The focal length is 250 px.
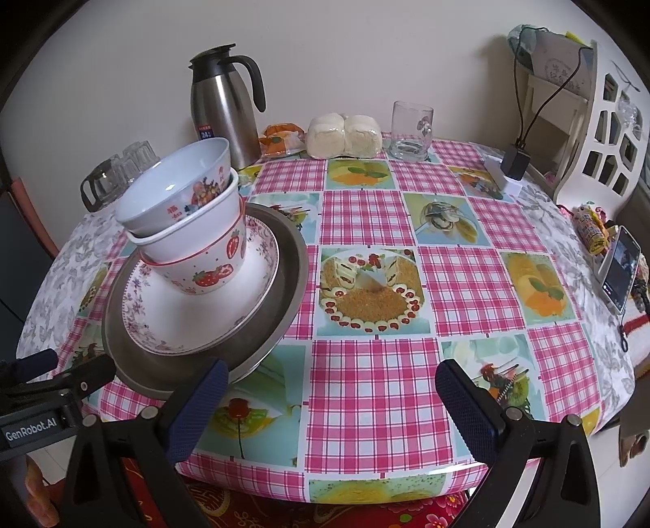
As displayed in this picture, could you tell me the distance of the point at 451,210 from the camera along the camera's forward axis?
34.4 centimetres

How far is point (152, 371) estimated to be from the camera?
0.548 ft

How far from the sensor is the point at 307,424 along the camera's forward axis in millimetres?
185

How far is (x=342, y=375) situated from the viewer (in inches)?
8.36

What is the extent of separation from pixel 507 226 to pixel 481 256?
11.2 centimetres

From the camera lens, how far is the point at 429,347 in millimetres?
223

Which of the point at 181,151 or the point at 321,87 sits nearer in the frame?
the point at 181,151

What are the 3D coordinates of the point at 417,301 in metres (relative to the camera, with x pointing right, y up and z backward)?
(0.094, -0.016, -0.253)

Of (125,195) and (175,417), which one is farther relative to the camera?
(125,195)

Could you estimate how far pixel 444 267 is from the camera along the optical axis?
0.916ft

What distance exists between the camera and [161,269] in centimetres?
17.1

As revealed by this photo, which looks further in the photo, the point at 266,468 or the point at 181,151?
the point at 181,151

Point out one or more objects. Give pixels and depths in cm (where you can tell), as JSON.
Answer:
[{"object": "phone", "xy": [620, 270]}, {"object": "steel thermos jug", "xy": [222, 110], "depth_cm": 34.7}, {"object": "glass mug", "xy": [410, 130]}]

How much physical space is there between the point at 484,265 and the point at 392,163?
0.892ft

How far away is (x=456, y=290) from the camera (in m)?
0.26

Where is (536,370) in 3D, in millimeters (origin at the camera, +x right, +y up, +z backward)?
(227, -92, -191)

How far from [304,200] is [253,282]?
0.19m

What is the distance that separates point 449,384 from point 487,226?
0.33m
